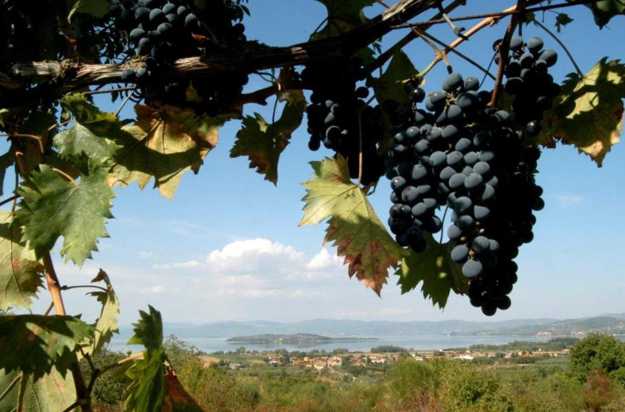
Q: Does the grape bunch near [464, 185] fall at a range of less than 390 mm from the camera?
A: No.
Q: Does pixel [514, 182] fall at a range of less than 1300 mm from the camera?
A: Yes.
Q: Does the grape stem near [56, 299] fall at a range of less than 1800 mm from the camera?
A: Yes.
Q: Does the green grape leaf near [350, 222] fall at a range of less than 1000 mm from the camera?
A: Yes.
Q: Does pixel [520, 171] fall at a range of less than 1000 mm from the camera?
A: Yes.
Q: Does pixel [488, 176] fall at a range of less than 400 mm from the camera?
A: No.
